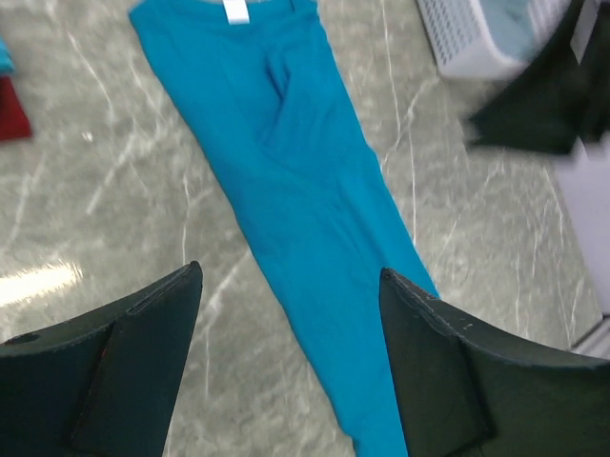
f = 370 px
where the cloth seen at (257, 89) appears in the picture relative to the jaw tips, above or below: above
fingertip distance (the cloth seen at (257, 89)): 307 millimetres
